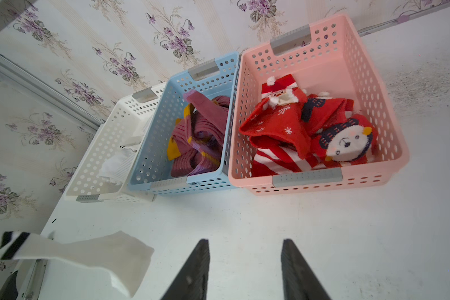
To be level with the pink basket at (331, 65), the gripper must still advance 37 centimeters.
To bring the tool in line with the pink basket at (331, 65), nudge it right.
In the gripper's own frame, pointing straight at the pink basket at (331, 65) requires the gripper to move up.
